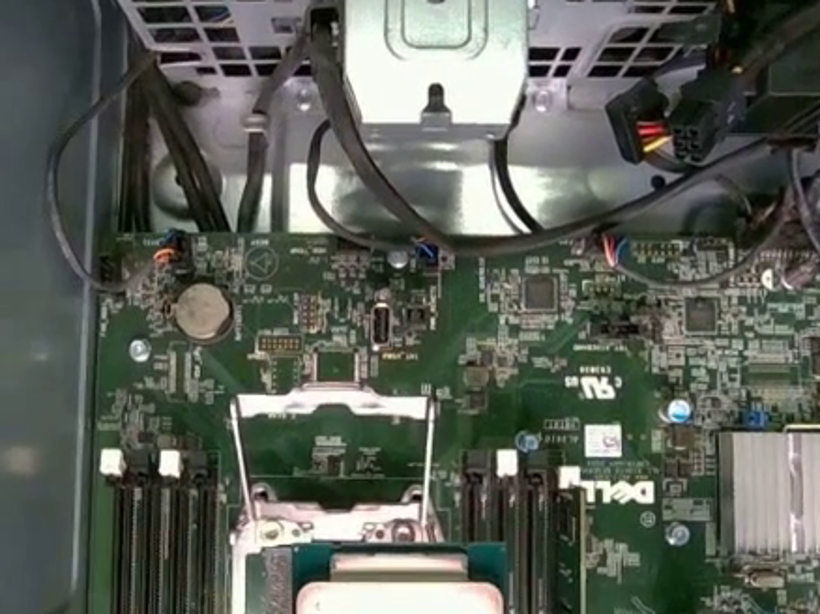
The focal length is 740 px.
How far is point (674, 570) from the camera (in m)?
0.26
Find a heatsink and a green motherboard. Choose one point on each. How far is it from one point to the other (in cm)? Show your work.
Heatsink: at (790, 498), depth ≈ 25.2 cm
Green motherboard: at (611, 410), depth ≈ 26.6 cm
Difference in the image plane ≈ 6.5 cm
Depth difference = 26.6 - 25.2 = 1.4 cm
Total distance = √(difference in the image plane² + depth difference²) = √(6.5² + 1.4²) = 6.6 cm
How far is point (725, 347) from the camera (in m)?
0.27
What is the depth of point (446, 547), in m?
0.15
